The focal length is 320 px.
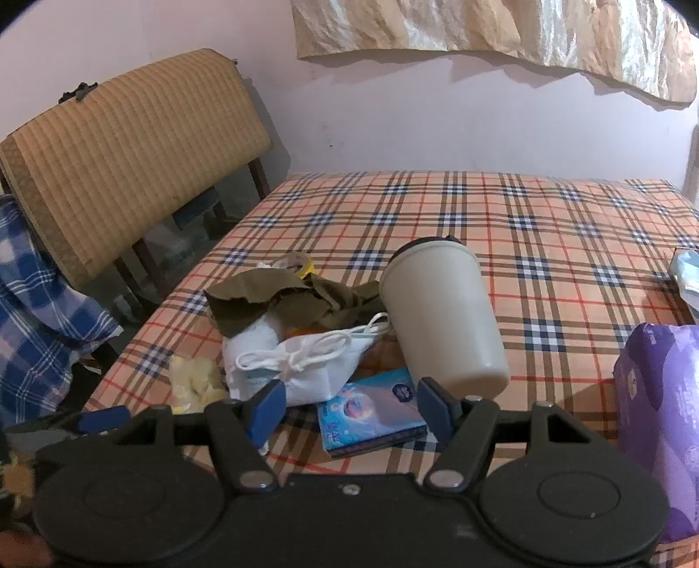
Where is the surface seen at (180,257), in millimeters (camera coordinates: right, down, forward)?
(-839, -238, 1426)

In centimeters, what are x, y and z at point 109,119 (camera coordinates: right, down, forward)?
(-59.8, -46.0, 53.3)

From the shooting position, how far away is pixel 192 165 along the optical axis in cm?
76.2

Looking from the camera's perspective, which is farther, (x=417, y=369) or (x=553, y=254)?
(x=553, y=254)

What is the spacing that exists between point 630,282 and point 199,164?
97.6 centimetres

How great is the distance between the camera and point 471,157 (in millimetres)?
931

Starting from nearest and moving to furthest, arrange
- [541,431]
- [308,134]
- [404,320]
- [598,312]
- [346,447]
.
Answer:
[541,431] → [346,447] → [404,320] → [598,312] → [308,134]

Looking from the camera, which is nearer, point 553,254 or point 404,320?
point 404,320

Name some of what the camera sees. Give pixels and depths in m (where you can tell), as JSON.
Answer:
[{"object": "beige tumbler", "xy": [446, 315], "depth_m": 0.212}, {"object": "blue tissue packet", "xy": [371, 411], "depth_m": 0.220}, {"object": "wicker chair", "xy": [122, 175], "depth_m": 0.607}, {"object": "purple pack", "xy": [660, 420]}, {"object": "white drawstring bag", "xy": [302, 363], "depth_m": 0.206}]

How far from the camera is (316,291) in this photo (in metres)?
0.277

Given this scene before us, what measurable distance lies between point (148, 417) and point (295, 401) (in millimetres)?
147

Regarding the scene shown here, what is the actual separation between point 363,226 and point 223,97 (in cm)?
73.4

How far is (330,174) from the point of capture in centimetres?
65.6

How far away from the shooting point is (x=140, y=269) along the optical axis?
1.122 metres

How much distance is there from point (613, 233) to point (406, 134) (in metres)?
0.794

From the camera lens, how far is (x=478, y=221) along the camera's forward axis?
0.411 metres

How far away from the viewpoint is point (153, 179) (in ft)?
2.232

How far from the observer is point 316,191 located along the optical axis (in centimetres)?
57.9
